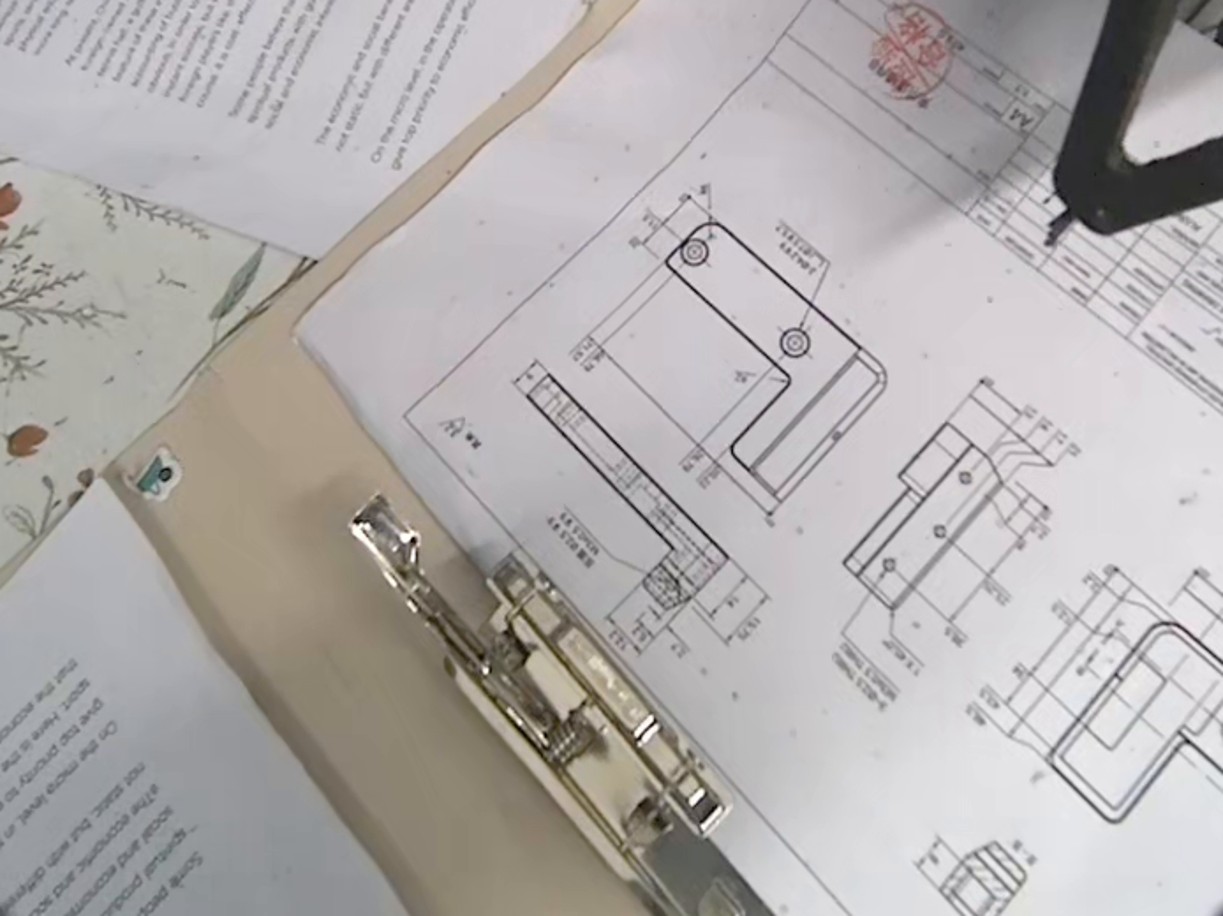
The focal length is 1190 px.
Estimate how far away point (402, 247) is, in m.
0.329
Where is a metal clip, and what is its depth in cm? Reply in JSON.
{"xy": [541, 673], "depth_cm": 27.1}
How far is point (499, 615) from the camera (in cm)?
28.2
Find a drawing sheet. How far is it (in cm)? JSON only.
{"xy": [1163, 571], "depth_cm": 26.7}
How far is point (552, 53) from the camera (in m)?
0.349
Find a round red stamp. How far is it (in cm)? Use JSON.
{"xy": [917, 43], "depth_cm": 32.5}
